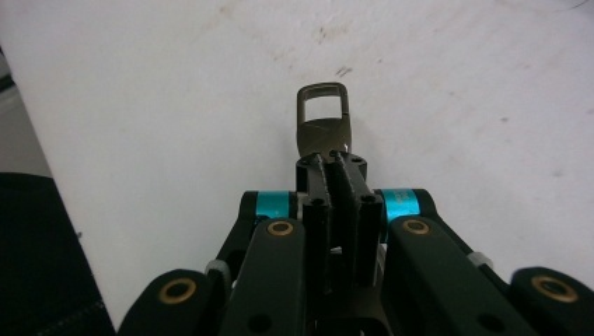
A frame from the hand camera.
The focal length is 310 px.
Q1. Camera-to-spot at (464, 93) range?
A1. About 0.15 m.

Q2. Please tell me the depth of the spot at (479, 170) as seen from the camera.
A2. About 0.14 m.

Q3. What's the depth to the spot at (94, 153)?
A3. About 0.17 m.

